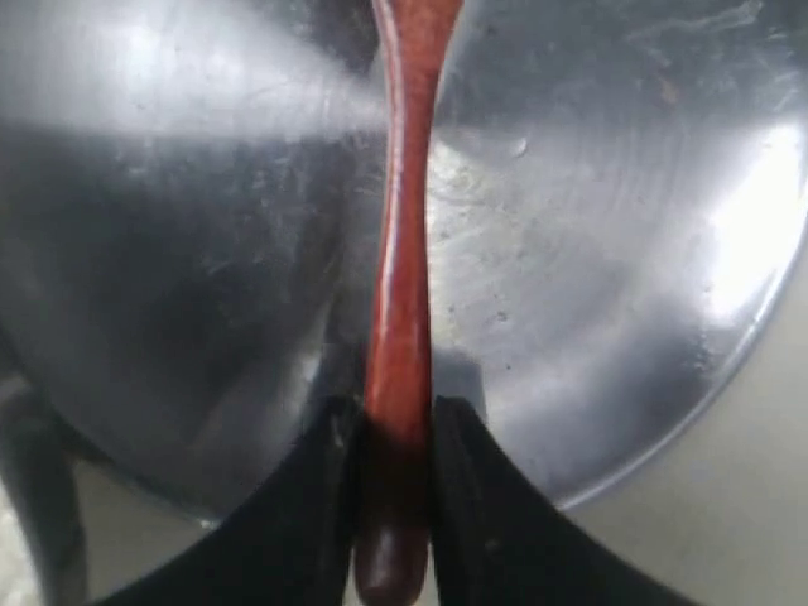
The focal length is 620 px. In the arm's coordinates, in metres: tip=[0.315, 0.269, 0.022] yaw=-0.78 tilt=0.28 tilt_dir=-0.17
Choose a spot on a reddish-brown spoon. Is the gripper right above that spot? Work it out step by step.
Reddish-brown spoon: at (413, 25)
Going straight down, the gripper lands at: (399, 442)
Gap right in the picture ≈ 0.003 m
Gap up in the picture ≈ 0.077 m
Picture right, in the arm's axes = (cos(yaw), sin(yaw)) = (cos(-0.78), sin(-0.78)) = (0.711, -0.703)
Picture up, in the arm's axes = (-sin(yaw), cos(yaw)) = (0.703, 0.711)
Move = gap right * picture right + gap up * picture up = 0.003 * (0.711, -0.703) + 0.077 * (0.703, 0.711) = (0.056, 0.053) m
Target = tip + move = (0.315, 0.269) + (0.056, 0.053) = (0.371, 0.322) m
Length of the move = sqrt(0.056^2 + 0.053^2) = 0.077 m
Lined up (within 0.02 m)? 0.077 >= 0.02, so no
